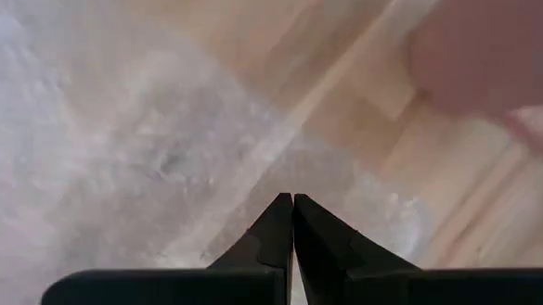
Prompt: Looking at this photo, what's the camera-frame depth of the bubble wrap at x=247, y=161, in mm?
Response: It's 183 millimetres away.

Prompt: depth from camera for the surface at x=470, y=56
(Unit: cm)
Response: 20.1 centimetres from the camera.

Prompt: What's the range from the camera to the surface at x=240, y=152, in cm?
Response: Close to 18.3 centimetres.

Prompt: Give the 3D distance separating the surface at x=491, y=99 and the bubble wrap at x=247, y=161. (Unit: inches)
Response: roughly 6.6 inches

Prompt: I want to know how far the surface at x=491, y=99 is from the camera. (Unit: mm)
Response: The depth is 200 millimetres.

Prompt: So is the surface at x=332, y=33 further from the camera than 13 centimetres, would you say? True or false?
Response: true

